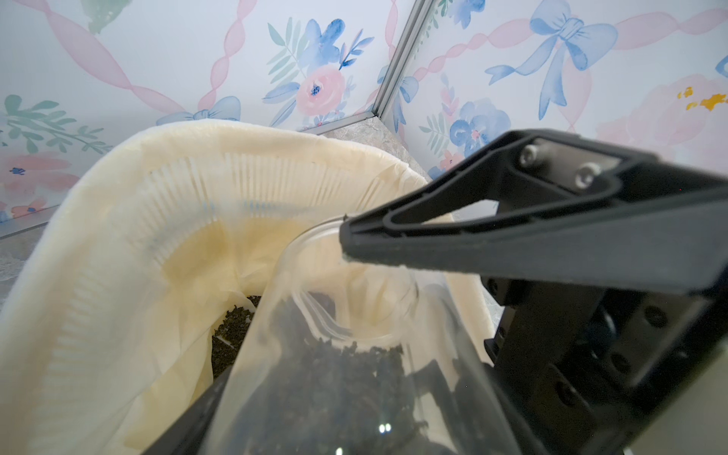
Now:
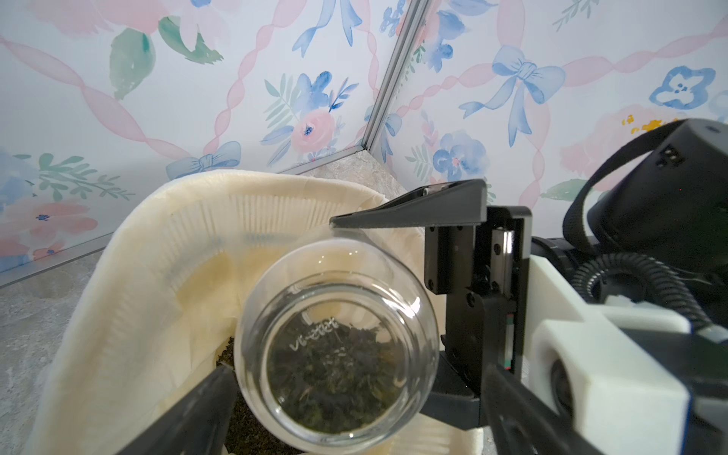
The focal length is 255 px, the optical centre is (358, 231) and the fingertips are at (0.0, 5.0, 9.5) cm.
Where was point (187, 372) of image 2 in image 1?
[175, 354]
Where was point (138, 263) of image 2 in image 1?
[107, 231]
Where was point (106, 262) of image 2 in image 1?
[58, 228]
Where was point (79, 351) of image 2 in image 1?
[18, 345]
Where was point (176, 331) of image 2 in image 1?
[162, 310]
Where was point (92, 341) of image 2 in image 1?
[38, 331]
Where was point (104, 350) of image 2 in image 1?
[58, 340]
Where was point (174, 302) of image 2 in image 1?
[159, 276]
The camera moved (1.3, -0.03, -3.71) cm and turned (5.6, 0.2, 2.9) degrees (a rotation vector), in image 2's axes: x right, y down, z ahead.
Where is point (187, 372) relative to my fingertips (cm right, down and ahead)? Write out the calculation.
In image 1: (175, 354)
Lens distortion: small
Corrected for the turn = (175, 354) rotated by (-5.6, -0.2, -2.9) degrees = (171, 397)
Shift in y = 397 − 372 = 25 px
Pixels from centre = 397 − 231 = 166 px
Depth = (focal length × move down − pixels from centre × move ahead) / shift = (255 × (-0.03) − 166 × (-3.71)) / 25 = (-7.65 − (-615.86)) / 25 = 608.21 / 25 = 24.3 cm
Right of the camera ≈ -16.4 cm
Down from the camera ≈ 12.5 cm
From the fingertips = (right, down, depth) − fingertips = (-16.4, 12.5, 24.3) − (0.0, 5.0, 9.5) = (-16.4, 7.5, 14.8) cm
If I closed now, would that point be between the fingertips? no
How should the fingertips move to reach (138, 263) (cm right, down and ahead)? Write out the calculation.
In image 1: (107, 231)
Lens distortion: small
Corrected for the turn = (107, 231) rotated by (-5.6, -0.2, -2.9) degrees = (104, 269)
Shift in x = 104 − 138 = -34 px
Pixels from centre = 104 − 358 = -254 px
Depth = (focal length × move right − pixels from centre × move ahead) / shift = (255 × 1.3 − (-254) × (-3.71)) / (-34) = (331.5 − 942.34) / (-34) = -610.84 / (-34) = 18.0 cm
Right of the camera ≈ -15.6 cm
Down from the camera ≈ 2.1 cm
From the fingertips = (right, down, depth) − fingertips = (-15.6, 2.1, 18.0) − (0.0, 5.0, 9.5) = (-15.6, -2.9, 8.5) cm
If I closed now, would that point be between the fingertips? no
